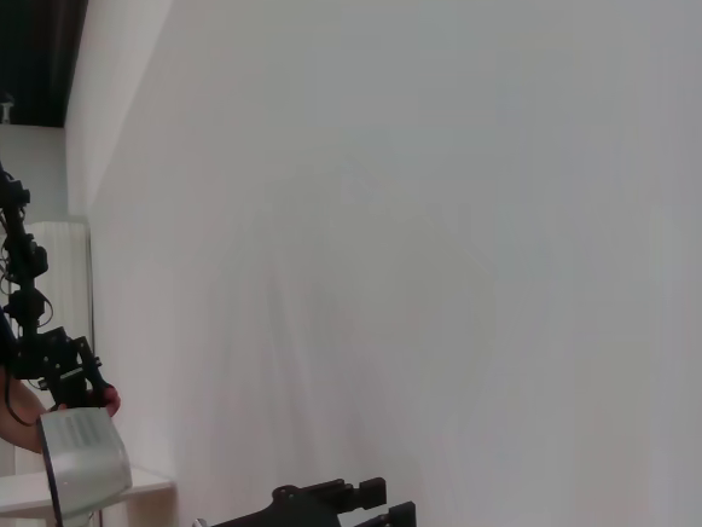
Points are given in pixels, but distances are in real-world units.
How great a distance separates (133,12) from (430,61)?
1278 mm

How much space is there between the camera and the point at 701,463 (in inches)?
17.79

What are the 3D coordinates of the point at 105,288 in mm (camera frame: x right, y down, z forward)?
(-681, 69, 2041)

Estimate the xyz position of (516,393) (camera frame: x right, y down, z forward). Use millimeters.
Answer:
(133, 104, 588)

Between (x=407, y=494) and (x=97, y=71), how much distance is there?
181.6 centimetres

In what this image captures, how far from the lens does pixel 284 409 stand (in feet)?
3.228

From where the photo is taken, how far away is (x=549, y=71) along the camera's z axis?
559 mm

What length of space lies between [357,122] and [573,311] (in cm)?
36.7

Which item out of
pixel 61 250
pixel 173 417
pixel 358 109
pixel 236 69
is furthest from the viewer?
pixel 61 250

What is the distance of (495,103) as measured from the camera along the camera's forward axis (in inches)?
23.97

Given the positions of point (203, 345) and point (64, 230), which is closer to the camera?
point (203, 345)

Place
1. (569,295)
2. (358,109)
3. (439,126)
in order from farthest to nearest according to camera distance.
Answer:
(358,109) > (439,126) > (569,295)

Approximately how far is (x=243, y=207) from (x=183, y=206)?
0.319 m

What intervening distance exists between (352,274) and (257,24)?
1.479ft

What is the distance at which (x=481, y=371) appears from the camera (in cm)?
62.5

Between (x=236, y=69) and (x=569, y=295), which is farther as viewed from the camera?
(x=236, y=69)

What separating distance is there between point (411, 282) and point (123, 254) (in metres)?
1.284

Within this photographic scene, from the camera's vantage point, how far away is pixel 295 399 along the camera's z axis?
0.953 meters

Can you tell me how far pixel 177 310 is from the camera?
143.5 cm

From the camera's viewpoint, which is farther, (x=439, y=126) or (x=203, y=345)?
(x=203, y=345)

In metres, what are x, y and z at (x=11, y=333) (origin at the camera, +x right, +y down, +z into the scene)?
(-0.481, 0.099, 1.046)

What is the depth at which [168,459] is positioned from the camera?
1.484m

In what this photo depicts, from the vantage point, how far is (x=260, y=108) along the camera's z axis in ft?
3.459
